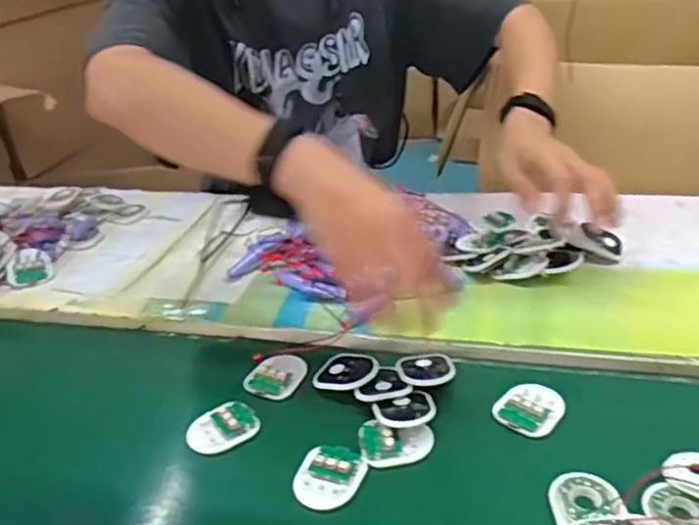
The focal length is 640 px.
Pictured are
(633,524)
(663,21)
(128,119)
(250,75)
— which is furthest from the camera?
(663,21)

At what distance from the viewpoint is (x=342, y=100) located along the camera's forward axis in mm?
973

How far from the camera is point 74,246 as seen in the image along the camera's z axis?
85.6 cm

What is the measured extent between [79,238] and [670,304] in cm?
72.7

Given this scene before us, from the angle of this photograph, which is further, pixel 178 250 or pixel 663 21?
pixel 663 21

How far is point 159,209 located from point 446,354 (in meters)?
0.544

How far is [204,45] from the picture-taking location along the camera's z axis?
2.720 ft

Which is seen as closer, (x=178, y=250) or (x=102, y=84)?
(x=102, y=84)

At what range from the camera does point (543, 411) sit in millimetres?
532

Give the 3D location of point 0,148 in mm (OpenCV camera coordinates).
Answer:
(-977, -319, 1784)

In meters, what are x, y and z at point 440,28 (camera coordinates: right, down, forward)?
(0.138, -0.356, 0.973)

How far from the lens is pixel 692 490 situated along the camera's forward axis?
446 millimetres

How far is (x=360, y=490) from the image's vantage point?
0.485 meters

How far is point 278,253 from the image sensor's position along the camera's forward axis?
0.728 m

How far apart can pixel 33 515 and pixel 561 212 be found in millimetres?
1266

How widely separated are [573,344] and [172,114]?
0.502 meters

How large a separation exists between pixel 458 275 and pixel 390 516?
0.307 meters

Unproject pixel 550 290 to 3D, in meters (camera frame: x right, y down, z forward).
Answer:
(0.210, 0.029, 0.666)

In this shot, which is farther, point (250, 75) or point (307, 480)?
point (250, 75)

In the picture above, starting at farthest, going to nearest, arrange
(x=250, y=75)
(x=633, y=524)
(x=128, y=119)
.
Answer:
(x=250, y=75) > (x=128, y=119) > (x=633, y=524)

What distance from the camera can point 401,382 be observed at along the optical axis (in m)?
0.567

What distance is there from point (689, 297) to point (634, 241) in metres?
0.130

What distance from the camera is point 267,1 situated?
0.873 m
